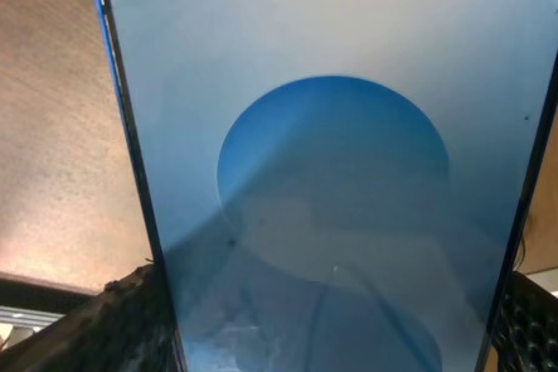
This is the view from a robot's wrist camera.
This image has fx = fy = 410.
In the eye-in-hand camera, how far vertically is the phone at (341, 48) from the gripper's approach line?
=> 2.3 in up
